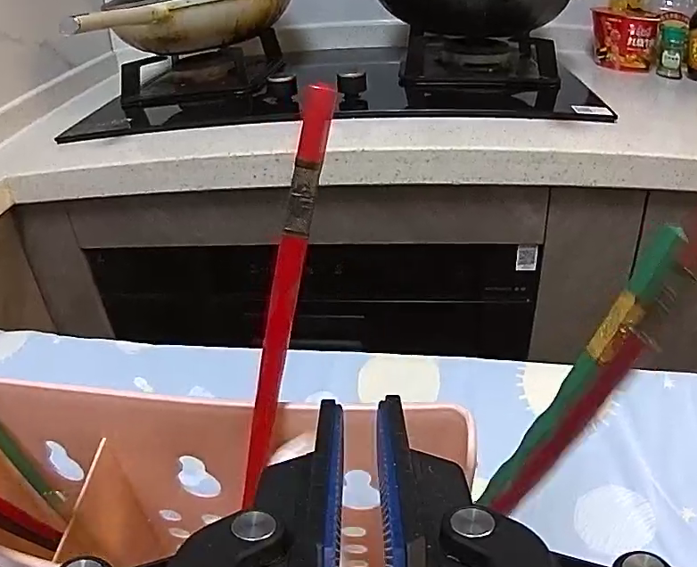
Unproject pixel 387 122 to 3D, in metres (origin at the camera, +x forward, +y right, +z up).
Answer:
(0.625, 0.045, 0.187)

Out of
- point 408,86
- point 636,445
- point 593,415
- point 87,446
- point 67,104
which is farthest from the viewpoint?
point 67,104

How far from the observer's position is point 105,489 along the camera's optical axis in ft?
0.586

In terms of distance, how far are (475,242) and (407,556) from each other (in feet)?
1.879

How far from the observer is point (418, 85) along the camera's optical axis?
735 millimetres

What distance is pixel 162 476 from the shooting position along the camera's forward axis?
18.9cm

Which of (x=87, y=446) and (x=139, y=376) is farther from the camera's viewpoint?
(x=139, y=376)

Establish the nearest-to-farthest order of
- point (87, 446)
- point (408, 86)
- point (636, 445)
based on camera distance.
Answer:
point (87, 446) < point (636, 445) < point (408, 86)

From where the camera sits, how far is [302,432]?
164mm

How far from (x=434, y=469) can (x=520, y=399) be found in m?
0.257

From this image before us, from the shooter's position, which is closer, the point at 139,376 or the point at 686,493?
the point at 686,493

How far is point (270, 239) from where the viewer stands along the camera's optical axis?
0.643m

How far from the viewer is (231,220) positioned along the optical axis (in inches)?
24.93

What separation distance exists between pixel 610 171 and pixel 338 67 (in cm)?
49.8

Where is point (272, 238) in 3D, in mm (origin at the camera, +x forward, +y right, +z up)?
(643, -89, 53)

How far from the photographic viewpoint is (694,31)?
2.513ft

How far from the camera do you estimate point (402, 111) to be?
25.27 inches

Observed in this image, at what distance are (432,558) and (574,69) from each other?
939mm

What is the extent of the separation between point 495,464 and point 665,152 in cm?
42.9

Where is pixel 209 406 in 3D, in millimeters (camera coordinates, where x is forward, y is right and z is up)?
(164, -43, -38)

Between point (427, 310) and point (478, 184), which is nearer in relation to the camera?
point (478, 184)

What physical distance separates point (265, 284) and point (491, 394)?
0.410 m

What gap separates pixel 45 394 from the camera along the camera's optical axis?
0.561 ft
